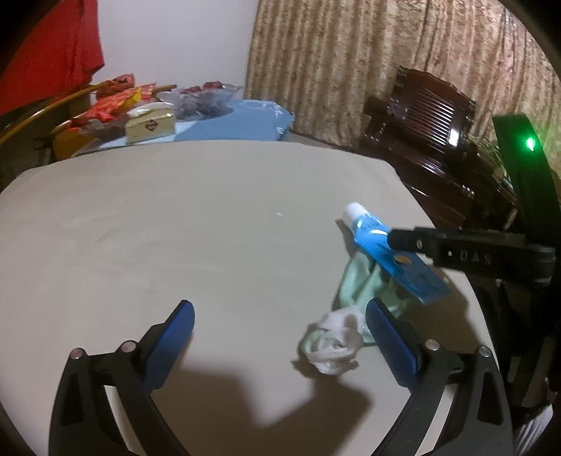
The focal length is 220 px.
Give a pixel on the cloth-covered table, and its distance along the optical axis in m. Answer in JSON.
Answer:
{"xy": [175, 228], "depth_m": 0.201}

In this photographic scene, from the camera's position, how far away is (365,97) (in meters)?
1.522

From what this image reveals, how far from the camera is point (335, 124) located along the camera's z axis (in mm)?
1817

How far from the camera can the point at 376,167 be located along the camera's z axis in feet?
1.250

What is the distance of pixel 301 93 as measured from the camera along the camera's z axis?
176.5 cm

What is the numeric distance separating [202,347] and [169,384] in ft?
0.120

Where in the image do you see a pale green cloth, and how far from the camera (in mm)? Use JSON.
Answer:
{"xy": [358, 281], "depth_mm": 171}

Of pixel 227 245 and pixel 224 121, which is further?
pixel 224 121

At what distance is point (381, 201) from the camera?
0.285 m

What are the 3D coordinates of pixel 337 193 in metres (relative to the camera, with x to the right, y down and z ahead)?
(0.077, -0.062, 0.280)

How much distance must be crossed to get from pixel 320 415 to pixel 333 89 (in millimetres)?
2181

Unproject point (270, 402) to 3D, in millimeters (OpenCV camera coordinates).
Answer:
(-6, 102, 105)

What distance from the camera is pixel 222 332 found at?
136 millimetres

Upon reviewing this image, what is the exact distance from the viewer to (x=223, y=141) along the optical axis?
1.215ft

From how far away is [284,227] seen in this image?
0.219 m

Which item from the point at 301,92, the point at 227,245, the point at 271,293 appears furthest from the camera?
the point at 301,92

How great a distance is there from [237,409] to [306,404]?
0.143 ft

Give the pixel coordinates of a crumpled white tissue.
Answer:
[333, 347]

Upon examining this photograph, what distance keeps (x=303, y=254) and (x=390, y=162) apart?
1123 millimetres

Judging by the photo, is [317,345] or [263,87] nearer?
[317,345]
